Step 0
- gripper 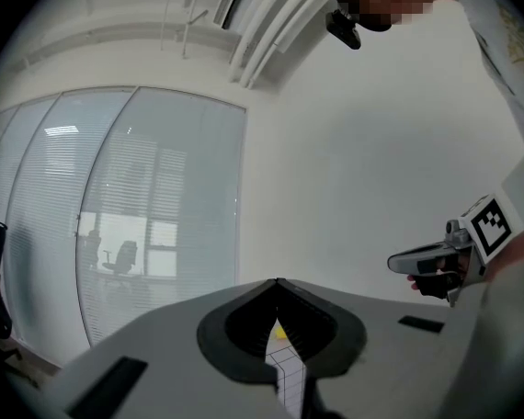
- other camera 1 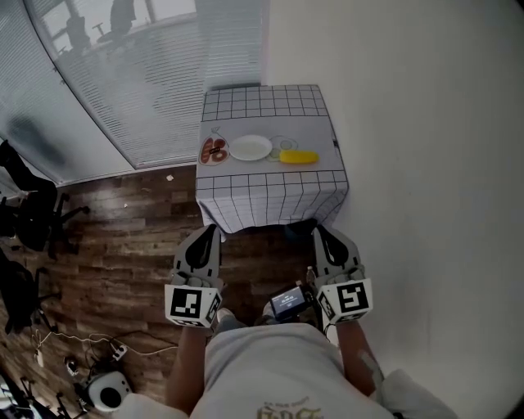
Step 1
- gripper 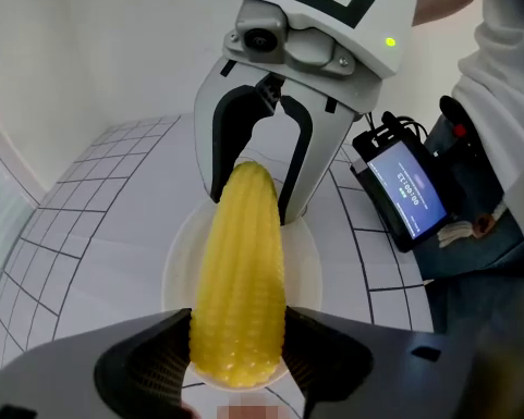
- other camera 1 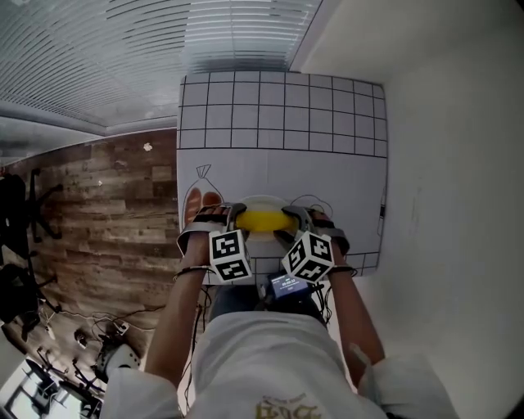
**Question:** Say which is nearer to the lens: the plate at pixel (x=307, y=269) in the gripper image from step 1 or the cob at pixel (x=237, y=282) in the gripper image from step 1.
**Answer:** cob

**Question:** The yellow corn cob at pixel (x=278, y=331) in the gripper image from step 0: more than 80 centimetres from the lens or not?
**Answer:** no

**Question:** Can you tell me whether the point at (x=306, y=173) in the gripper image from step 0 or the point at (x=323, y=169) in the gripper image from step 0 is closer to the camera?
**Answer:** point at (x=323, y=169) in the gripper image from step 0

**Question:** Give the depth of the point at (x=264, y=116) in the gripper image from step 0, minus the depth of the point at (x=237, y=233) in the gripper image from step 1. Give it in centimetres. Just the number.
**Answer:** 118.9

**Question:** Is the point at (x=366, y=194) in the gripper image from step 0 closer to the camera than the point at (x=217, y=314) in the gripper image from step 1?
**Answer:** no

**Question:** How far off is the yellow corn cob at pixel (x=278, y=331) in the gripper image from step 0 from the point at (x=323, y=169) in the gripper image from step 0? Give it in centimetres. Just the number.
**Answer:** 79.4

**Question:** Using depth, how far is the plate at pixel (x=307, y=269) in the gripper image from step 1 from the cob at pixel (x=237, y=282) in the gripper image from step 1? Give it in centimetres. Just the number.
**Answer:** 8.4

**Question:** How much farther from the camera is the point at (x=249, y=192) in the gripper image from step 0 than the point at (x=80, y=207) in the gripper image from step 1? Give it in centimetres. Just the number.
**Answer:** 87.3

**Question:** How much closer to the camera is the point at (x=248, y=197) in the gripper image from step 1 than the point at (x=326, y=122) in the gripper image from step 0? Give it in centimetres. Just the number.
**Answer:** 57.1

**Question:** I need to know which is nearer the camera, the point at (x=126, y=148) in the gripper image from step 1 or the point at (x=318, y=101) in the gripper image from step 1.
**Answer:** point at (x=318, y=101) in the gripper image from step 1

